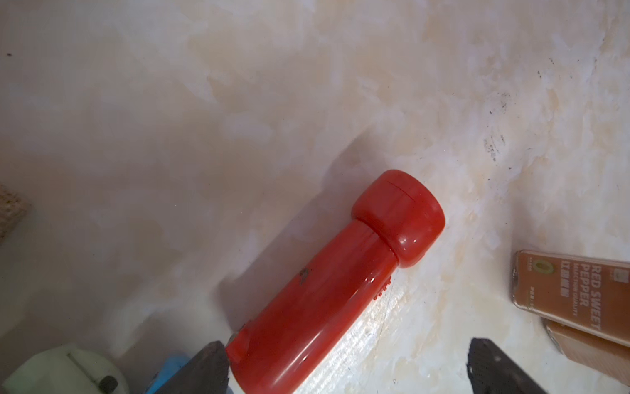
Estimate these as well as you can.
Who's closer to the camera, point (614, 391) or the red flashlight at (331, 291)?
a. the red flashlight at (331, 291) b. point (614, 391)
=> a. the red flashlight at (331, 291)
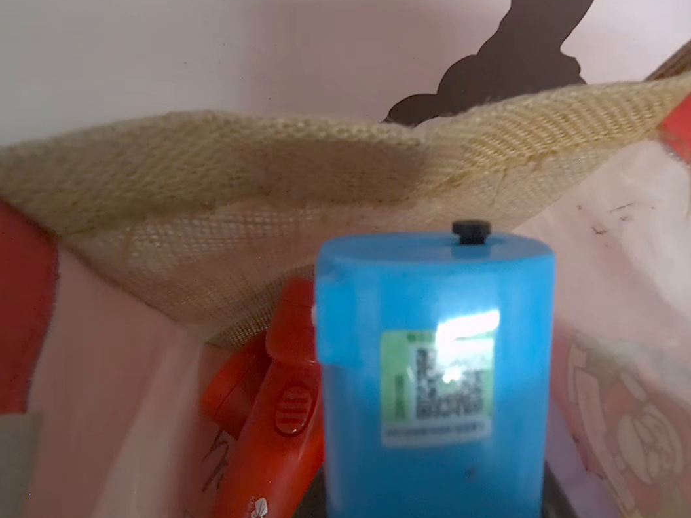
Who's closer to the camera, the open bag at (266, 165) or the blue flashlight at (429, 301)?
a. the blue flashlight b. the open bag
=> a. the blue flashlight
